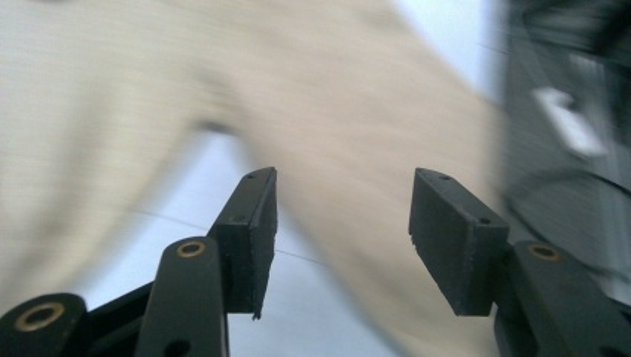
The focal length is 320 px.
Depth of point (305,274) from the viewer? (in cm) Maybe 17.8 centimeters.
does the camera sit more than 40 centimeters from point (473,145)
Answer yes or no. No.
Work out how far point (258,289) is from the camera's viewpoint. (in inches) That's 3.0 inches.
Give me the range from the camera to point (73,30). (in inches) Somewhere near 9.0 inches.
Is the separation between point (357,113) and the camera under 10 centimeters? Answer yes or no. No.
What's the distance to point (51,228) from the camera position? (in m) Approximately 0.168 meters.
